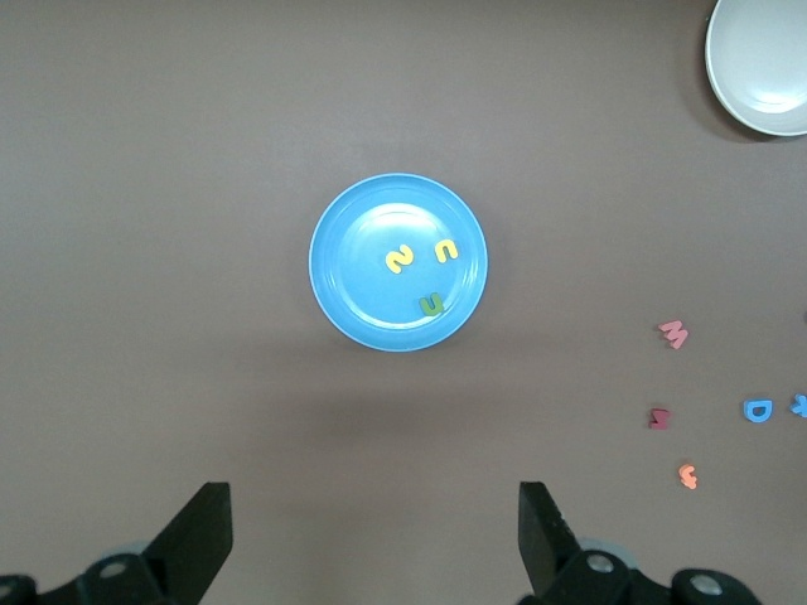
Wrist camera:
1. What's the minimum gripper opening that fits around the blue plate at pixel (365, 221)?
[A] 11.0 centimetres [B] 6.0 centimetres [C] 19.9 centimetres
C
